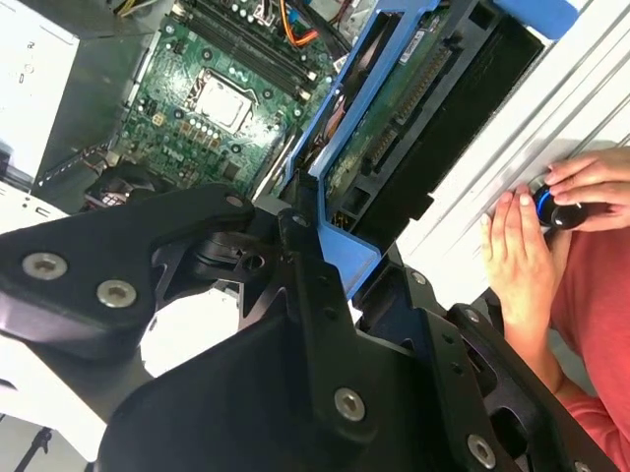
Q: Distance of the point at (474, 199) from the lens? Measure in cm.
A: 52.1 cm
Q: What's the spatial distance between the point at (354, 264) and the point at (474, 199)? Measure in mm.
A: 444 mm
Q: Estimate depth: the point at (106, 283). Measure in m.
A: 0.070 m
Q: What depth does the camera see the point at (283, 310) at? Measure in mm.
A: 91 mm
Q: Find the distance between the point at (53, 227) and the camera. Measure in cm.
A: 7.5 cm
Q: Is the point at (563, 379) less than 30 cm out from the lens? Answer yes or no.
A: no
